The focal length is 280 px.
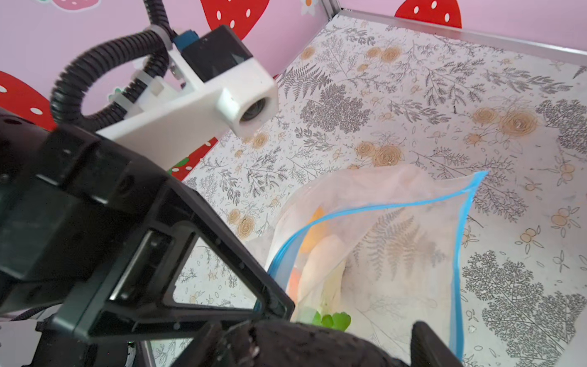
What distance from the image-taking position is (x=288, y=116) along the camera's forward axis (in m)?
0.588

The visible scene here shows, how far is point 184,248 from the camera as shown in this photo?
0.141 meters

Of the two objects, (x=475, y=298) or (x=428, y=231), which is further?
(x=428, y=231)

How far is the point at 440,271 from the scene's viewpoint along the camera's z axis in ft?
1.022

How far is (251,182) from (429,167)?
32.2 cm

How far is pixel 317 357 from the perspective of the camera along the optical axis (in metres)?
0.075

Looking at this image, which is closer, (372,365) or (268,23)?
(372,365)

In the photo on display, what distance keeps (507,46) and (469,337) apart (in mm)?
410

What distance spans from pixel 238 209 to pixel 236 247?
407 mm

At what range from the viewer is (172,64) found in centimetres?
15.3

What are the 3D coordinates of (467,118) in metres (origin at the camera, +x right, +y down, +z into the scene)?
(0.251, -0.087, 0.380)

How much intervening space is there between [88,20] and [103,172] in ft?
1.852

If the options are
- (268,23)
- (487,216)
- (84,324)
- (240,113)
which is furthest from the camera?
(268,23)

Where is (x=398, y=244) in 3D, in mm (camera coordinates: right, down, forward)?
(136, 74, 351)

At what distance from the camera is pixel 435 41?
47.8 cm

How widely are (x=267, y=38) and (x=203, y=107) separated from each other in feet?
2.030

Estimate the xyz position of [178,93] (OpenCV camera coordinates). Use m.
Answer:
(-0.061, -0.045, 0.155)

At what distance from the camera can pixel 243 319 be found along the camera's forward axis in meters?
0.131

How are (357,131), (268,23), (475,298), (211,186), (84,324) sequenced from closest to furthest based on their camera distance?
(84,324) < (475,298) < (357,131) < (211,186) < (268,23)

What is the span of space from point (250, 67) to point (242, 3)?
0.576 meters

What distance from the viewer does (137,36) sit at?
146mm

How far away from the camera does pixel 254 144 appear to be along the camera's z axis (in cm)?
60.0

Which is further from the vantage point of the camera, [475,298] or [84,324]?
[475,298]
